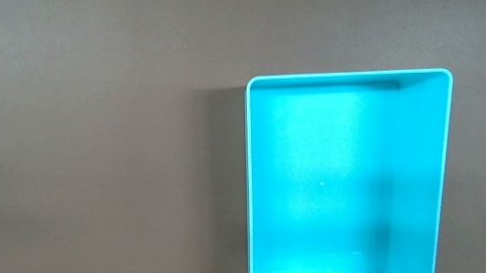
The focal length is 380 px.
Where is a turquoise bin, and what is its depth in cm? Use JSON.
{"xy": [345, 146], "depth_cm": 55.7}
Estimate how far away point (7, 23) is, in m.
0.524
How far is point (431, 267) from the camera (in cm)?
48.4
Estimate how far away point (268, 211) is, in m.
0.577
